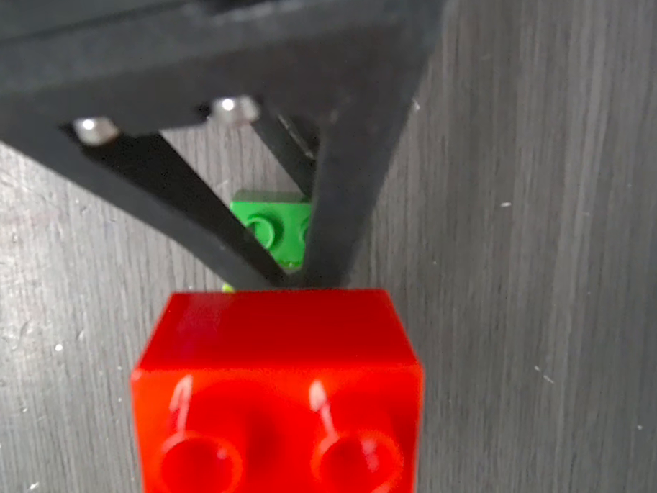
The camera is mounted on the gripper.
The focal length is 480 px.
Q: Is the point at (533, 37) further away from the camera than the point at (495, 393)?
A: no
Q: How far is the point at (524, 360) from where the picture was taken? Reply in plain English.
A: The point at (524, 360) has a depth from the camera of 17.1 cm.
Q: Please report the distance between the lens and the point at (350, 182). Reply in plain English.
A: The distance from the camera to the point at (350, 182) is 7.4 cm.
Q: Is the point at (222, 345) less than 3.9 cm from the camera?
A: no
